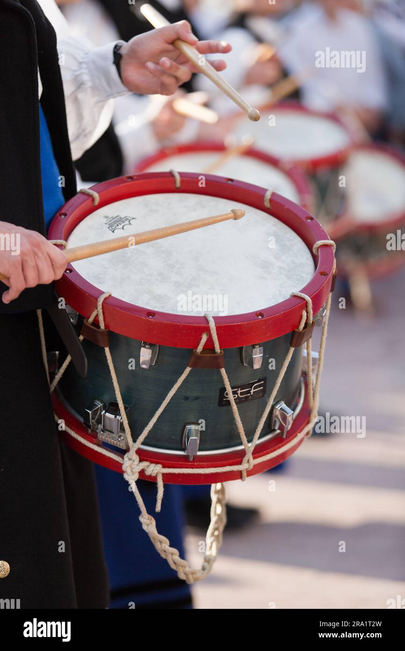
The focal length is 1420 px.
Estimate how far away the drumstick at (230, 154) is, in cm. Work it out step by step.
Edges: (202, 172), (252, 139)
True size ≈ 19.0 cm
Size in the image = √((252 − 202)² + (172 − 139)²) = 60 px
Depth = focal length × true size / size in the image = 1420 × 19.0 / 60 = 449.7 cm
